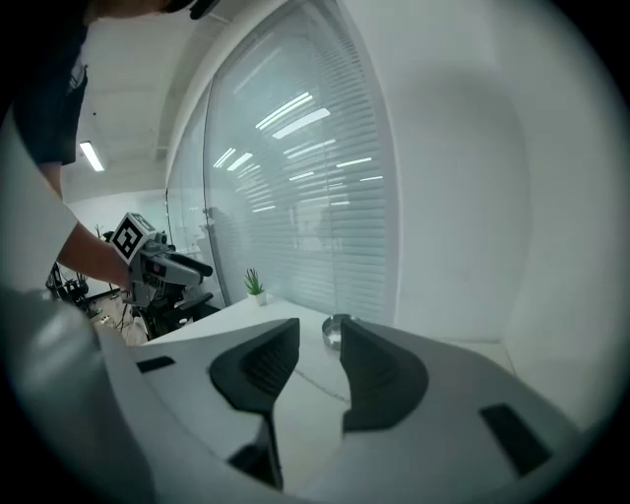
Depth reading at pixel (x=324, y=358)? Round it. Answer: I'd say 27 centimetres.
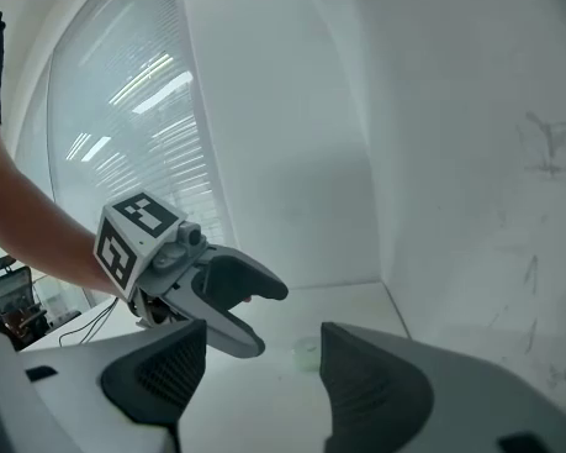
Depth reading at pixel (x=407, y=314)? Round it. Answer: I'd say 21 centimetres.
